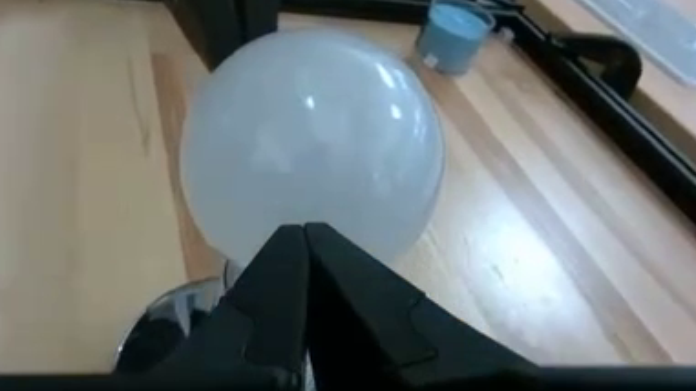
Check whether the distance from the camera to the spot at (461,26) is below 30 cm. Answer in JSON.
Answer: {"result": false}
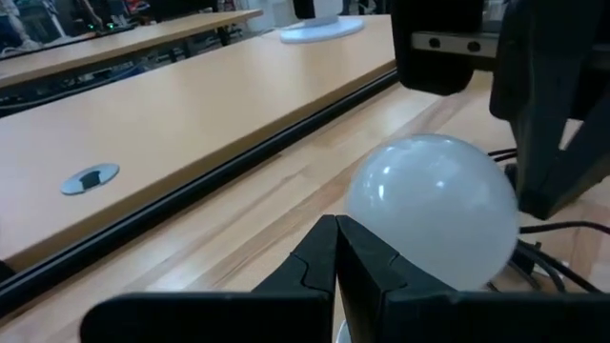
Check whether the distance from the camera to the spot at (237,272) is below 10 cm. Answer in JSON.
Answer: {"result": false}
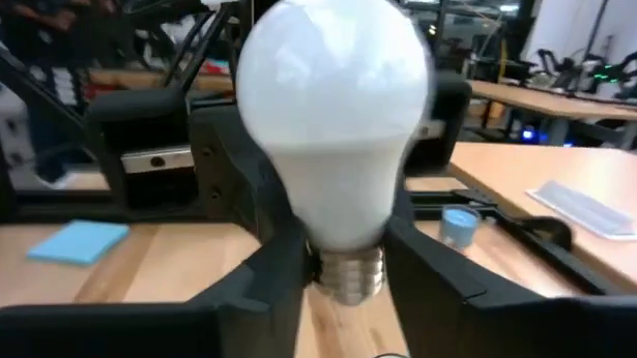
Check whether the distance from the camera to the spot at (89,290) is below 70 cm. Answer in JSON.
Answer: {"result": true}
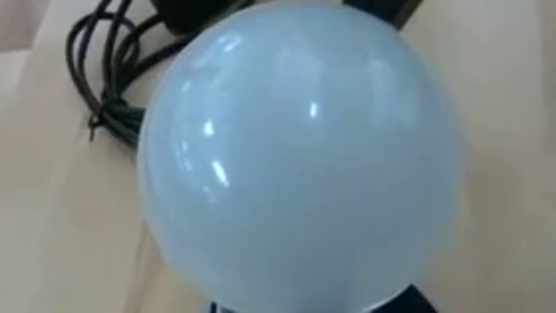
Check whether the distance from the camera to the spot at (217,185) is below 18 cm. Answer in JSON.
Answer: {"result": true}
